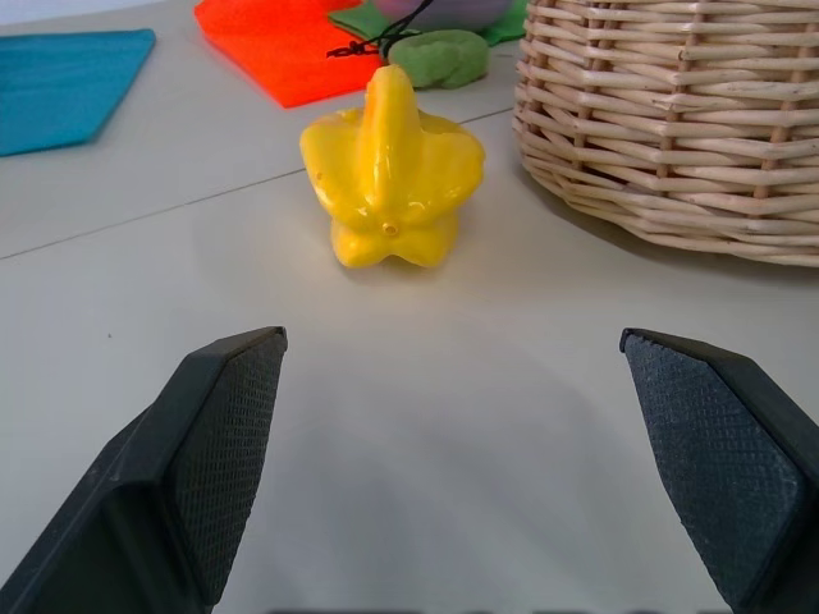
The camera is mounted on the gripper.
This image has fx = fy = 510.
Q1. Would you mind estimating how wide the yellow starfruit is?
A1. 2.7 inches

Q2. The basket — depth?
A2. 6.7 inches

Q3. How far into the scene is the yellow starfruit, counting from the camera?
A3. 6.8 inches

